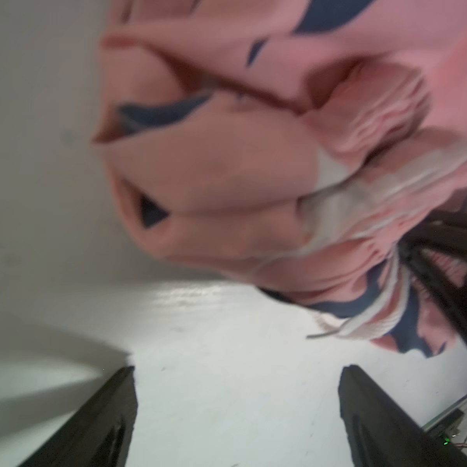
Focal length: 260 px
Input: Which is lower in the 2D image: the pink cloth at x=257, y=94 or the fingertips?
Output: the fingertips
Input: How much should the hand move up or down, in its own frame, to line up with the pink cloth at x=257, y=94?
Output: 8.7 centimetres up
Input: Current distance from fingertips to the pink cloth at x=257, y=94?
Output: 8.7 centimetres
